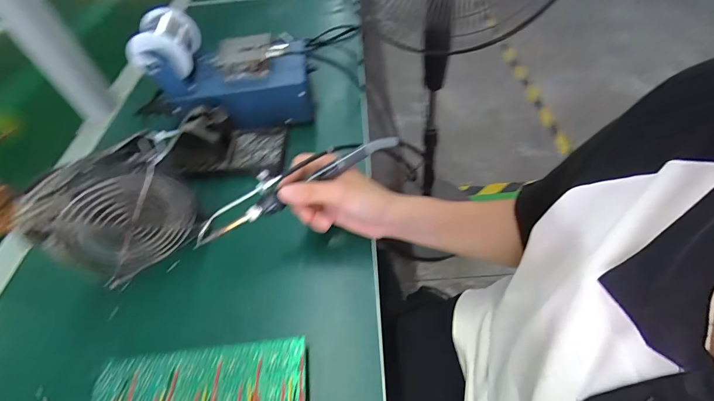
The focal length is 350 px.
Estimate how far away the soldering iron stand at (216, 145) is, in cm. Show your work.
Edge pixels: (173, 135), (282, 162)
Physical size across the view ≈ 14.0 cm
Size in pixels = √((282 − 173)² + (162 − 135)²) = 112 px
Depth = focal length × physical size ÷ size in pixels = 350 × 14.0 ÷ 112 = 43.8 cm
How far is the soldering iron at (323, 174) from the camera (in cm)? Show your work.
Edge pixels: (197, 238), (398, 138)
Physical size across the view ≈ 21.4 cm
Size in pixels = √((398 − 197)² + (238 − 138)²) = 225 px
Depth = focal length × physical size ÷ size in pixels = 350 × 21.4 ÷ 225 = 33.3 cm
